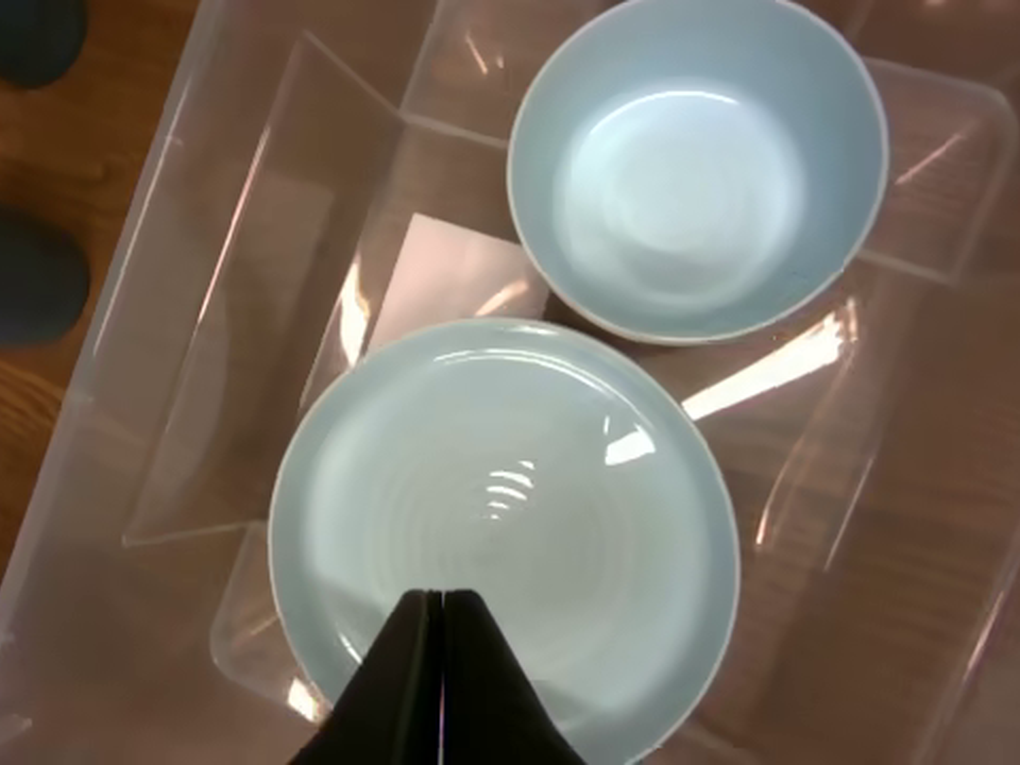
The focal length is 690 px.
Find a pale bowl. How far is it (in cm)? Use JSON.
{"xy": [698, 158], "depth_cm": 25.8}
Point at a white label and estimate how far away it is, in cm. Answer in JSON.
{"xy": [447, 268], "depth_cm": 31.6}
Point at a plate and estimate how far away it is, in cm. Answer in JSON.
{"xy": [498, 511], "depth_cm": 28.9}
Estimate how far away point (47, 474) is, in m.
0.218
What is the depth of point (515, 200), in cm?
24.3
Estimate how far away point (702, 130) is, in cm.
25.5
